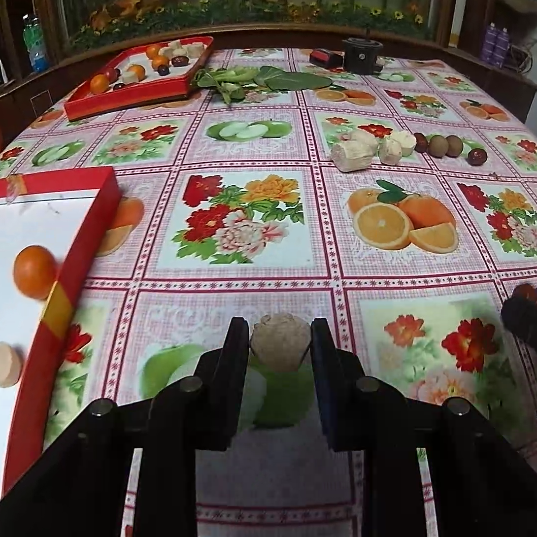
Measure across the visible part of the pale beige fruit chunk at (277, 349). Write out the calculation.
Physical size ≈ 2.4 cm
Opposite edges: (271, 371), (288, 312)
Size in the image = √((288 − 271)² + (371 − 312)²) = 61 px
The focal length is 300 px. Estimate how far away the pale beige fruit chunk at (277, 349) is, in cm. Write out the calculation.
Depth = focal length × physical size ÷ size in the image = 300 × 2.4 ÷ 61 = 11.8 cm
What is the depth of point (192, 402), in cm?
7.2
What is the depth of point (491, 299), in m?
0.165
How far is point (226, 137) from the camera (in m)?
0.282
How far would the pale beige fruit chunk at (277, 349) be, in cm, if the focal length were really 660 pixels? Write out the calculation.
Depth = focal length × physical size ÷ size in the image = 660 × 2.4 ÷ 61 = 26.0 cm
